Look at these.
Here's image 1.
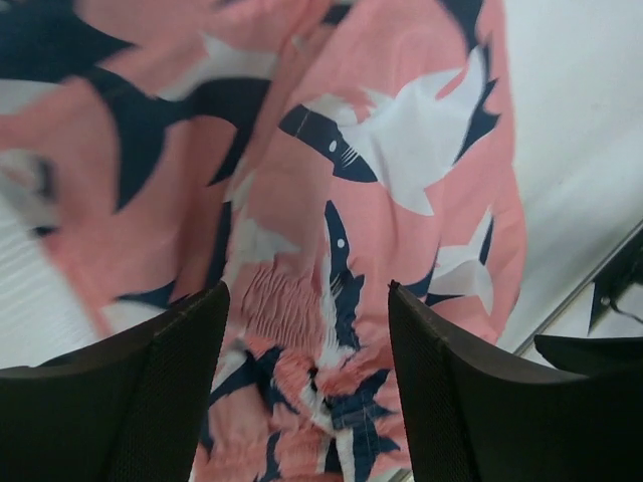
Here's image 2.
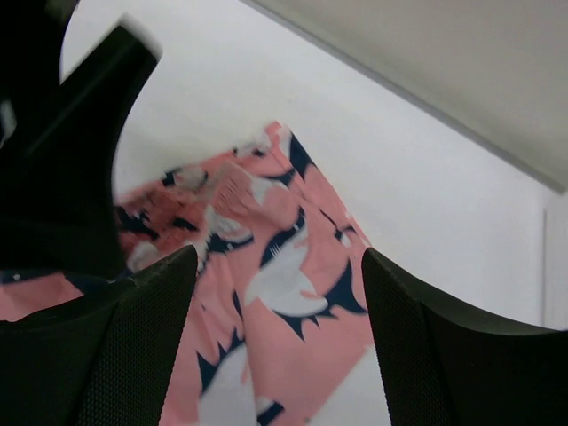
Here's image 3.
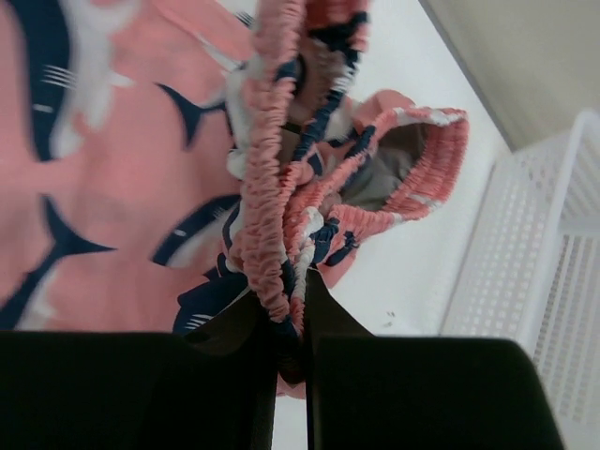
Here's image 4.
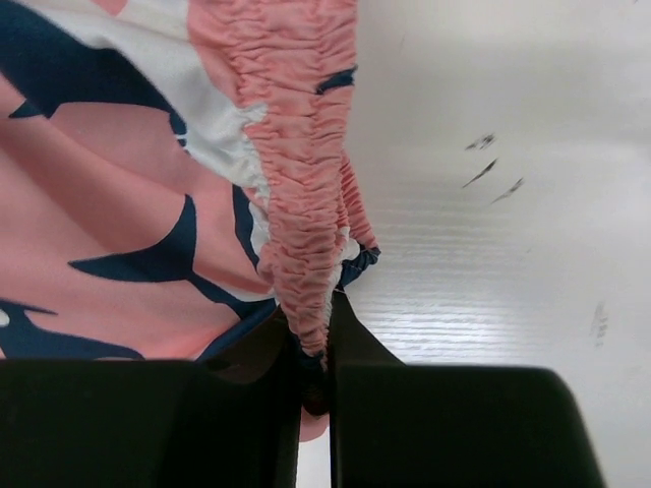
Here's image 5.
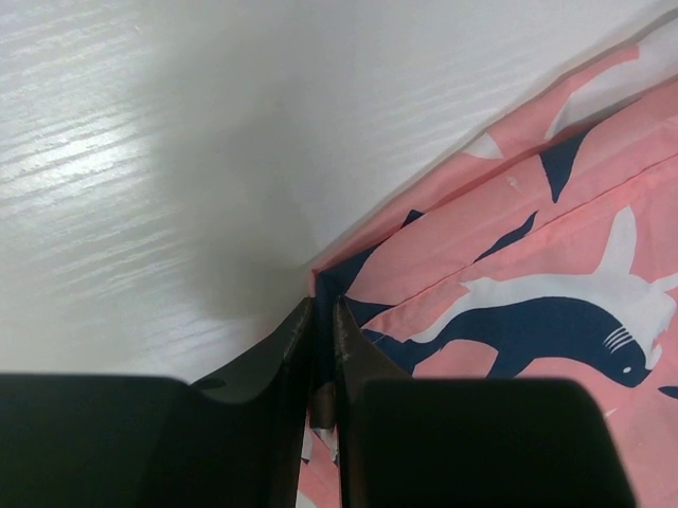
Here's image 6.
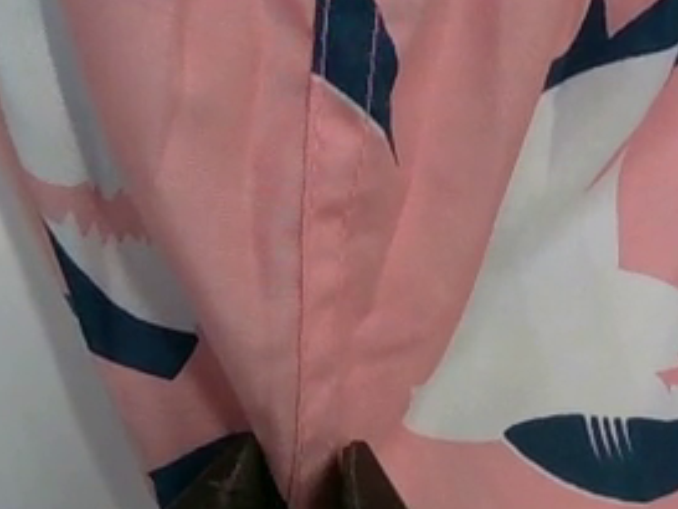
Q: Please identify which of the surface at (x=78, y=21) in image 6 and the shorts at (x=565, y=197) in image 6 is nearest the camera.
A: the surface at (x=78, y=21) in image 6
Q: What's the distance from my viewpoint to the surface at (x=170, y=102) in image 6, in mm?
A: approximately 152 millimeters
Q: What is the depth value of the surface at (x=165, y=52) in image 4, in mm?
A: approximately 121 millimeters
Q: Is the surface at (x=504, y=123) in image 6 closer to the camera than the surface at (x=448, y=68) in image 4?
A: no
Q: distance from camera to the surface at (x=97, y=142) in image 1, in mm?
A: approximately 156 millimeters
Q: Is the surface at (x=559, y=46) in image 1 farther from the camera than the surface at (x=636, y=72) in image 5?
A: yes
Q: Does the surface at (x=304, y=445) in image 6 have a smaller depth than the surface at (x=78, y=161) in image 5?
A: no
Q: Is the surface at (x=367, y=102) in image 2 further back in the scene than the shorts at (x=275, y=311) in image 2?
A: yes
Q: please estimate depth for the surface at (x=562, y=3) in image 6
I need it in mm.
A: approximately 165 millimeters
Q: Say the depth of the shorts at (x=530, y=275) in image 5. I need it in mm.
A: approximately 154 millimeters
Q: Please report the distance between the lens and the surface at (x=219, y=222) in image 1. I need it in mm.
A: approximately 190 millimeters
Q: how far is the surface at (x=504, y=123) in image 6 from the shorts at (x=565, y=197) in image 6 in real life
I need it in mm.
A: approximately 25 millimeters
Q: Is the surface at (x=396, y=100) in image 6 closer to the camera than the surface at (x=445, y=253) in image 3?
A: yes
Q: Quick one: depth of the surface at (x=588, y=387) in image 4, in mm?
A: approximately 182 millimeters
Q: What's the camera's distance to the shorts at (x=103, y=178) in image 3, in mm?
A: approximately 218 millimeters
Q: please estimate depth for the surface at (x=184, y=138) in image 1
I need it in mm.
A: approximately 174 millimeters
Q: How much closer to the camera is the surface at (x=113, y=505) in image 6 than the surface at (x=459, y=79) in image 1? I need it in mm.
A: 42 millimeters
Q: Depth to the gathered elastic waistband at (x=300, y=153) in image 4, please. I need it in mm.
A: approximately 110 millimeters
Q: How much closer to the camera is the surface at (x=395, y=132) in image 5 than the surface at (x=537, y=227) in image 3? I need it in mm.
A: 214 millimeters
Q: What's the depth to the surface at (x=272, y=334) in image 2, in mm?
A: approximately 326 millimeters
